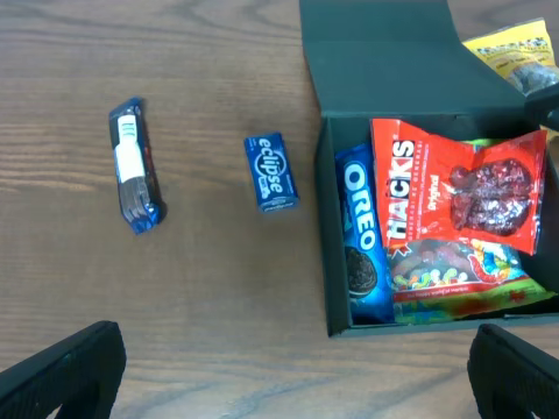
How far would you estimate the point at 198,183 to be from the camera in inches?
15.36

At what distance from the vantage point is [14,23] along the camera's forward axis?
1.537 ft

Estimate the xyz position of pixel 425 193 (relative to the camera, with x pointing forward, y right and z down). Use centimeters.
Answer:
(32.9, 12.9, -1.4)

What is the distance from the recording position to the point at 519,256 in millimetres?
348

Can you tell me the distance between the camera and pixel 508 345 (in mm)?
78

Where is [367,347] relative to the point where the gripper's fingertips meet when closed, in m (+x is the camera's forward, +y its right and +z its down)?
(0.237, 0.075, 0.089)

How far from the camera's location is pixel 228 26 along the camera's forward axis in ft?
1.553

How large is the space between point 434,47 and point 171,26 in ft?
1.070

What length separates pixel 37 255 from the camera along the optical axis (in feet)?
1.180

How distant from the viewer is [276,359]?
1.075 ft

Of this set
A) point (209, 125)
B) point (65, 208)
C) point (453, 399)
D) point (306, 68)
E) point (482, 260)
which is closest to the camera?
point (453, 399)

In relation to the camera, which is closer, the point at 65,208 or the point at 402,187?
the point at 402,187

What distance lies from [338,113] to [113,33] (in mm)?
317

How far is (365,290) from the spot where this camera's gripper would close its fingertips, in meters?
0.223

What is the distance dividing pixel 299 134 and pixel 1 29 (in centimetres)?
38.5

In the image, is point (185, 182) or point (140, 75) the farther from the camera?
point (140, 75)

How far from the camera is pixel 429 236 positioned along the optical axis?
0.334m

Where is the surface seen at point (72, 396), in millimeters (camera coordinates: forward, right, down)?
(78, -42, 38)

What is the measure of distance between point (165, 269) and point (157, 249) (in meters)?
0.021

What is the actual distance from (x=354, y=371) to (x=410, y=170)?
183 mm

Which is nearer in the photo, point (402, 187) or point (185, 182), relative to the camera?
point (402, 187)

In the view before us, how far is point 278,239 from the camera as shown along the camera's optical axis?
369 mm

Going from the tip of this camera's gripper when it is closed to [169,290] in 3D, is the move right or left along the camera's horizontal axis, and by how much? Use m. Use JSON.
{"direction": "left", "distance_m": 0.103}

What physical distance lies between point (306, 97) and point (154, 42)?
0.199 metres

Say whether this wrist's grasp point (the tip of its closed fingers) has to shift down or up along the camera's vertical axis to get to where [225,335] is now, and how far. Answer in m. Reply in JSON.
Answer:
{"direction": "down", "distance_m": 0.077}

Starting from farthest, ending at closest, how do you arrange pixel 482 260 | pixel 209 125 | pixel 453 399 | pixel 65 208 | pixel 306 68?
pixel 306 68 > pixel 209 125 > pixel 65 208 > pixel 482 260 > pixel 453 399

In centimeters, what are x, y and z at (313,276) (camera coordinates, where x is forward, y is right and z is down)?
(35.5, 3.2, 6.3)
